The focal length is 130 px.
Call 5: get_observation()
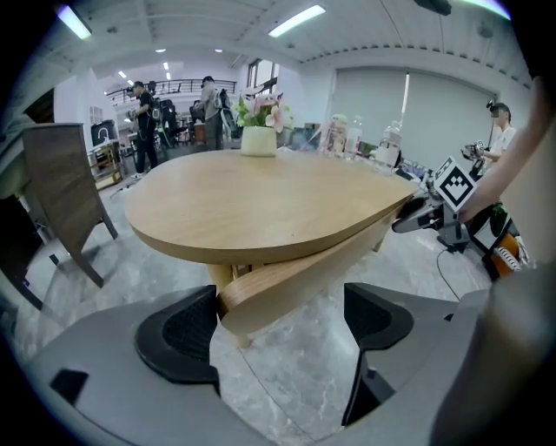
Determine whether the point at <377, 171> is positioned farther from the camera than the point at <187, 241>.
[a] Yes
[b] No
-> a
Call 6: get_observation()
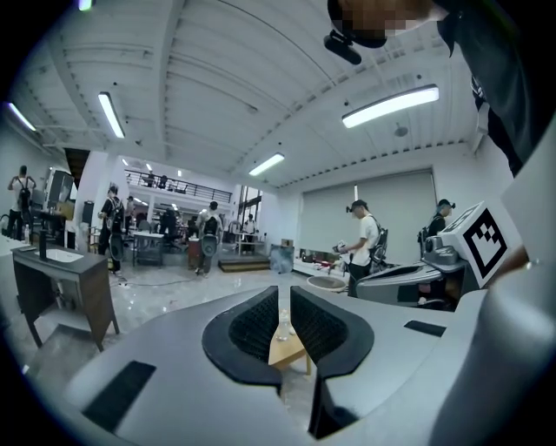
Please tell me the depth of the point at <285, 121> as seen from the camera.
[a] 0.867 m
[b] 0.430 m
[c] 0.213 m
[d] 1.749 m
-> d
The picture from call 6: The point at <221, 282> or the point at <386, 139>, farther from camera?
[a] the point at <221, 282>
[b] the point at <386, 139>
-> a
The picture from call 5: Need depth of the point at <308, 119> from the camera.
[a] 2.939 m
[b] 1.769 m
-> a
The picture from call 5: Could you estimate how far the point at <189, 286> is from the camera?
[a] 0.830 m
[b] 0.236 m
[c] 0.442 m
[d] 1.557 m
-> c
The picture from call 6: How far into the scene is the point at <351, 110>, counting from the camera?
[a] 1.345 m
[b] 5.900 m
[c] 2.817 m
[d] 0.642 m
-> a
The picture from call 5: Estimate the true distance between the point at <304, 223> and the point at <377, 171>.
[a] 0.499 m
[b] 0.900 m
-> a
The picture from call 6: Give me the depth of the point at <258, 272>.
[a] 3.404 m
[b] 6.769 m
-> a
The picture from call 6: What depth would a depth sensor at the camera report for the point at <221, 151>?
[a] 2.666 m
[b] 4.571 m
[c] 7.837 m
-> a
